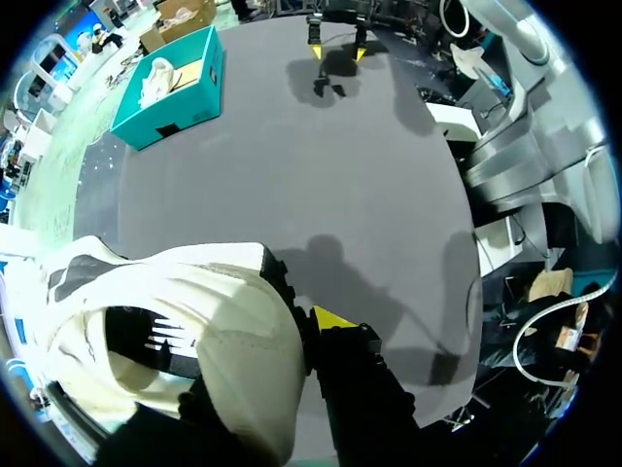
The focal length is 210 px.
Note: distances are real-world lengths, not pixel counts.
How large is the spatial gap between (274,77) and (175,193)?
0.426 metres

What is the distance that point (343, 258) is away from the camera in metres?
0.411

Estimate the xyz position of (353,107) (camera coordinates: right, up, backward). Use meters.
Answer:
(0.130, 0.328, -0.458)

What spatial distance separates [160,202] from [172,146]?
6.38 inches

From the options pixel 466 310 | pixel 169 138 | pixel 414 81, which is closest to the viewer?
pixel 466 310

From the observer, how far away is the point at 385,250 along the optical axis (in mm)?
412

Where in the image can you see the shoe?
(185, 321)

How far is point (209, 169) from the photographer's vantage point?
434 millimetres

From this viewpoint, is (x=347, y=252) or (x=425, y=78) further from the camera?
(x=425, y=78)

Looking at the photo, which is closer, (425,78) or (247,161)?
(247,161)

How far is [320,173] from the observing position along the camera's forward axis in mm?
433

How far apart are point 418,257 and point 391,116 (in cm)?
37.3

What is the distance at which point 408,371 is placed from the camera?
374 mm

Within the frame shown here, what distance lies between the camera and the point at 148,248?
1.341 ft

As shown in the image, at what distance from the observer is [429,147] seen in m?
0.445

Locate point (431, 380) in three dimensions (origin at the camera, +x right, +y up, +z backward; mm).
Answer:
(343, -399, -366)

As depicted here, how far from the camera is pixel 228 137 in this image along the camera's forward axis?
445 mm

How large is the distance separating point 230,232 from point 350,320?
0.311m
